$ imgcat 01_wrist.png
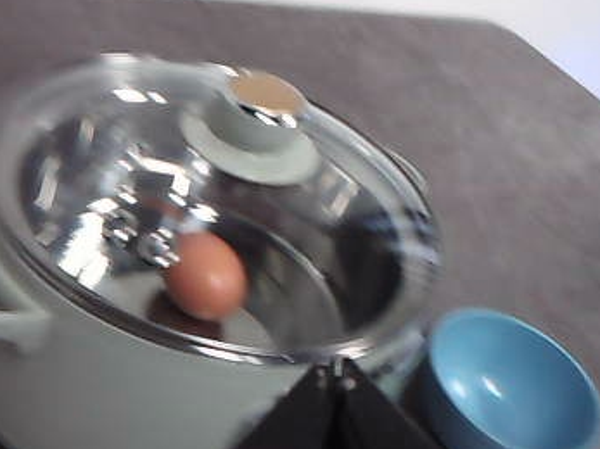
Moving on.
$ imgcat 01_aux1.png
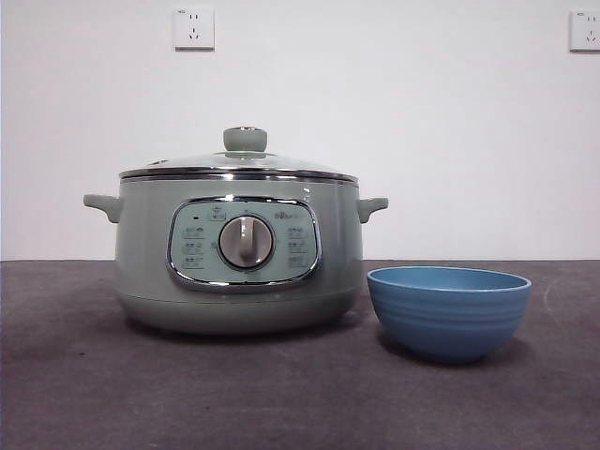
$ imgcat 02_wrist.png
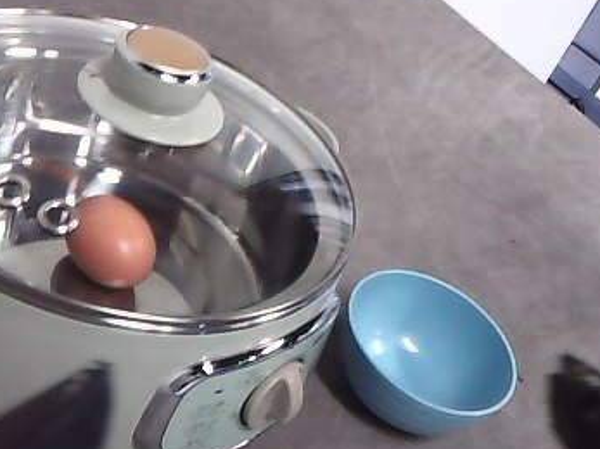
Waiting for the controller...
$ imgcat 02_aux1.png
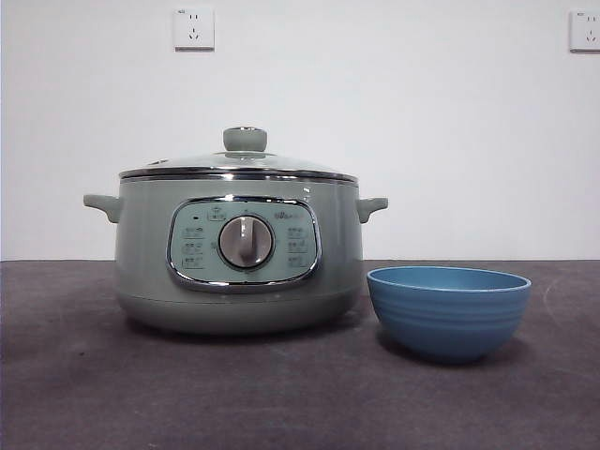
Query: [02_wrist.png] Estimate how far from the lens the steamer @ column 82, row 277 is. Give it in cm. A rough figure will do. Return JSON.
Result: {"value_cm": 45}
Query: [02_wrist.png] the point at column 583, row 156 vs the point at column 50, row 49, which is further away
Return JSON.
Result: {"value": "point at column 583, row 156"}
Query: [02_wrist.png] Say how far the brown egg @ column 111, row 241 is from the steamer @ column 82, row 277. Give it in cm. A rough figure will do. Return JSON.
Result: {"value_cm": 3}
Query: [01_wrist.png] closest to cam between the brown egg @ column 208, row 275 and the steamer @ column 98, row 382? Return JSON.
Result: {"value": "steamer"}
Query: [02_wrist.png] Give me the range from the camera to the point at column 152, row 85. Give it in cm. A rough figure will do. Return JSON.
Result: {"value_cm": 35}
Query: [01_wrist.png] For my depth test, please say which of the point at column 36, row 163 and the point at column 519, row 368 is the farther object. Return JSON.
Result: {"value": "point at column 519, row 368"}
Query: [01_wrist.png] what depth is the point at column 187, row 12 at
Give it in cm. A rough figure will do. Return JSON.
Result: {"value_cm": 87}
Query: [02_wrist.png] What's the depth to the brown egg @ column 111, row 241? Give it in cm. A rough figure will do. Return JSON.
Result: {"value_cm": 43}
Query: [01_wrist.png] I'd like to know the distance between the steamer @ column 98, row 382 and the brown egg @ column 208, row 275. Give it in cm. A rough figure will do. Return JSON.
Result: {"value_cm": 12}
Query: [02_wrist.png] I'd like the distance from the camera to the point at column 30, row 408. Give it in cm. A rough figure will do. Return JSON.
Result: {"value_cm": 11}
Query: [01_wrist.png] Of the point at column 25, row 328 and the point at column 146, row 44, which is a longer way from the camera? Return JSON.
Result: {"value": "point at column 146, row 44"}
